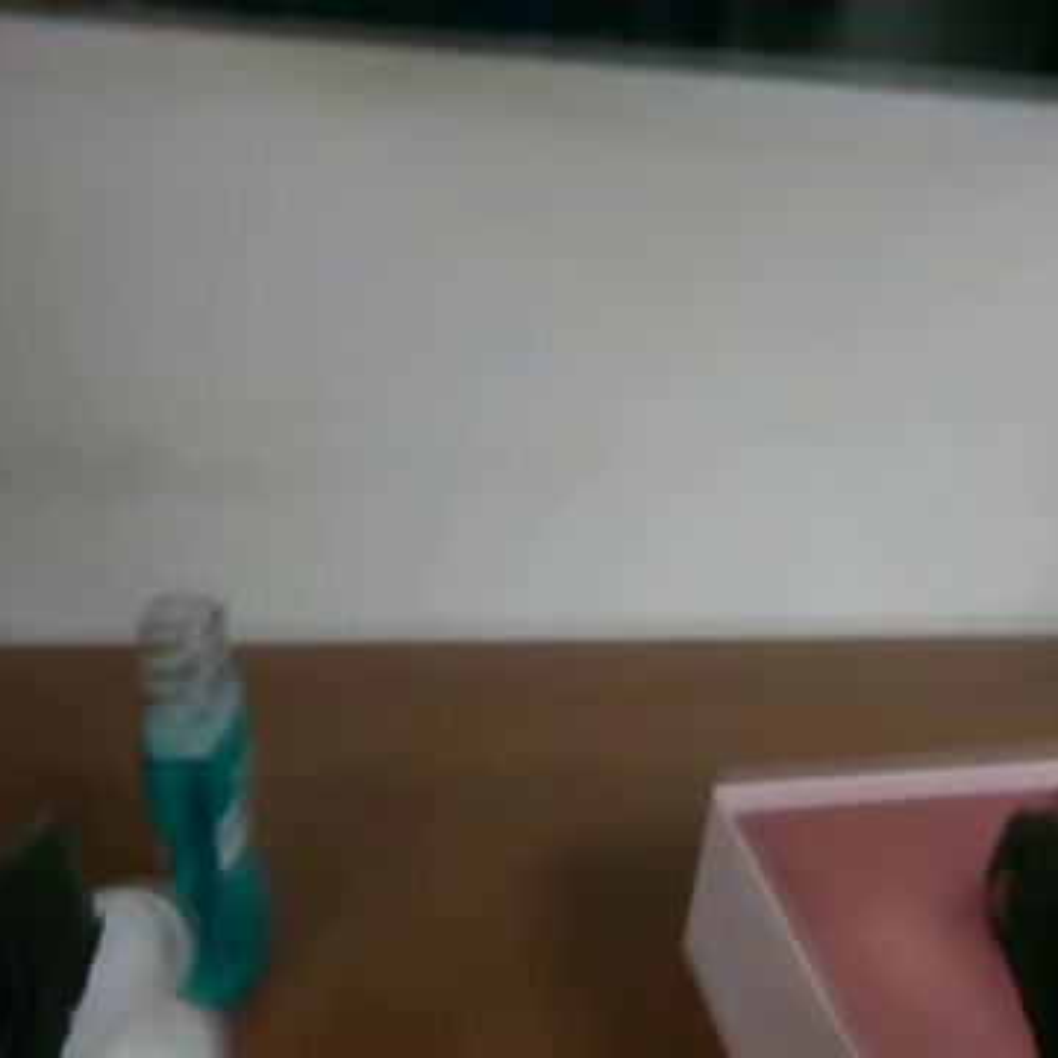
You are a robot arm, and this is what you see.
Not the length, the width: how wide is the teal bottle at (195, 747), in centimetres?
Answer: Maybe 3.6 centimetres.
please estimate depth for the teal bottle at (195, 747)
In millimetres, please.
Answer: Approximately 353 millimetres.
